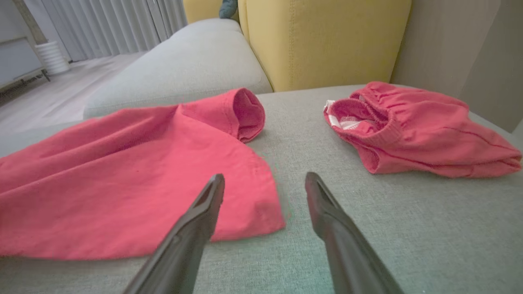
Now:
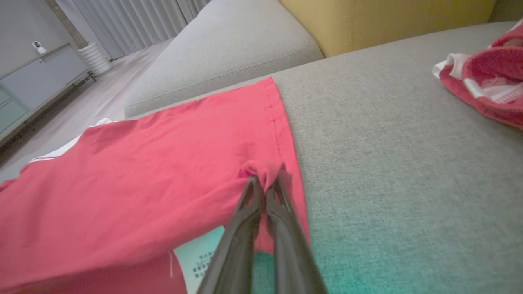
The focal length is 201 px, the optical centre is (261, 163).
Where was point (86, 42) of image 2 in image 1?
[46, 39]
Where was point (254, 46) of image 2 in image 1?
[216, 75]
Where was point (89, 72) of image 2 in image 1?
[43, 70]
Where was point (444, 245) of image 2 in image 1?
[292, 200]
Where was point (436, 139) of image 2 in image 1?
[308, 149]
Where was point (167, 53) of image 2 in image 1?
[135, 66]
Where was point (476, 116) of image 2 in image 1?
[336, 138]
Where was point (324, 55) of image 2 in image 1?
[273, 90]
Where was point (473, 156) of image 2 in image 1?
[325, 158]
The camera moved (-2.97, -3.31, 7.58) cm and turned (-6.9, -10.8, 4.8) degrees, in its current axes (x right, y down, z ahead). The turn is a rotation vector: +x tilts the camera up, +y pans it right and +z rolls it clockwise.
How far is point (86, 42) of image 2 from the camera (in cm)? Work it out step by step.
Same point in image 1: (46, 39)
Lens distortion: too large to triangulate
Depth ≈ 274.0 cm
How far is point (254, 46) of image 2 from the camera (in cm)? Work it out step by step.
Same point in image 1: (216, 75)
Lens distortion: small
With the camera's turn undone = (216, 75) rotated by (6.9, 10.8, -4.8) degrees = (245, 50)
Disparity in x = 245 − 254 = -9 px, too small to triangulate
Depth ≈ 49.3 cm
